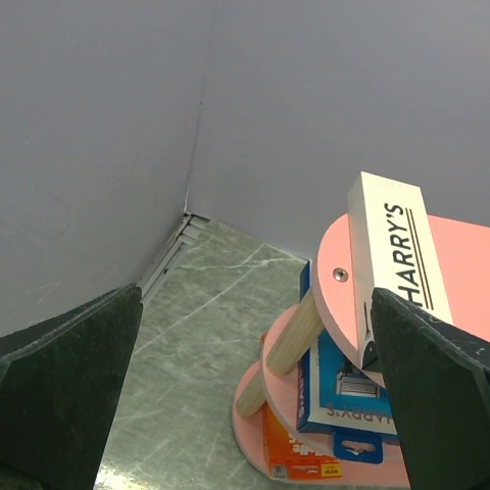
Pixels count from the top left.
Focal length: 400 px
### How much left-right adjustment before the fingers are lined up with the box at 393,249?
Right: 9.3 cm.

